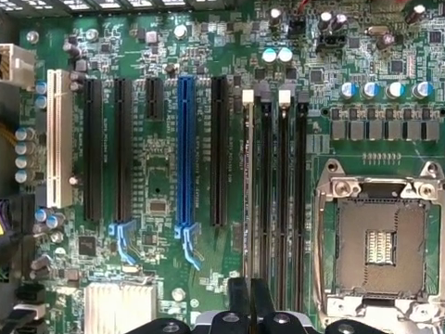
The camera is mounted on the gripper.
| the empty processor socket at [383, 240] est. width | 2 inches |
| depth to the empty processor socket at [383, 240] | 8 inches |
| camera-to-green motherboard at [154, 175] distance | 9 inches |
